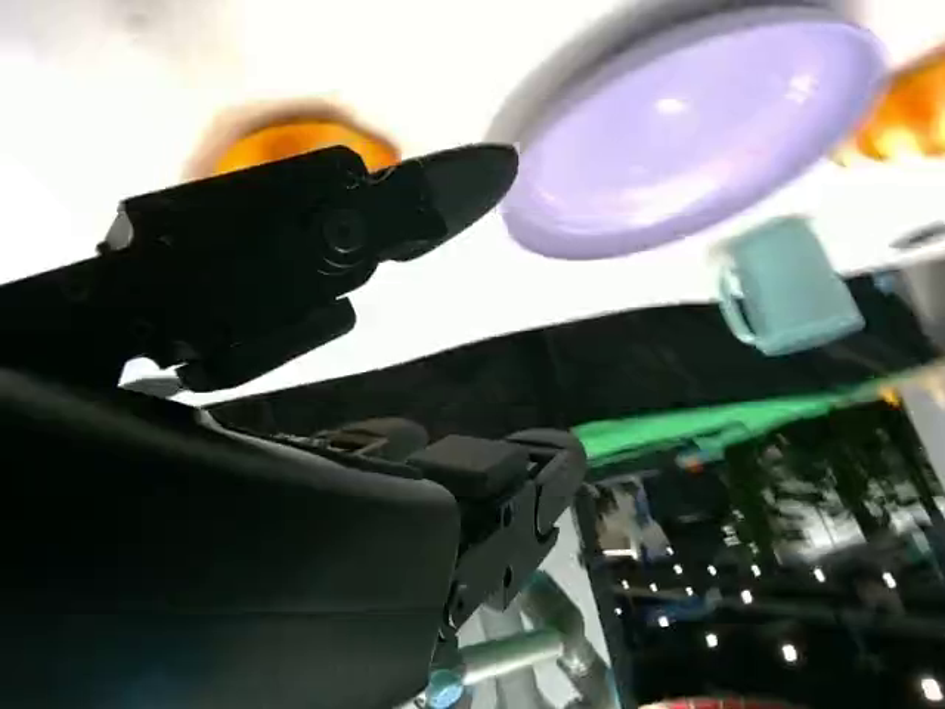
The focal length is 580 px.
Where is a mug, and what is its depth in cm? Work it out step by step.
Location: (783, 288)
Opposite edges: (724, 320), (831, 266)
Span in the image = sqrt((831 - 724)^2 + (320 - 266)^2) = 120 px
Physical span ≈ 9.3 cm
Distance = focal length * physical span / span in the image = 580 * 9.3 / 120 = 45.0 cm
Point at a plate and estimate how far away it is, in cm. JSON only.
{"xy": [694, 133], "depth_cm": 31.5}
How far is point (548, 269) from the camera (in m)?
0.460
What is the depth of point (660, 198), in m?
0.367
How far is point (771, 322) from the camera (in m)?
0.467
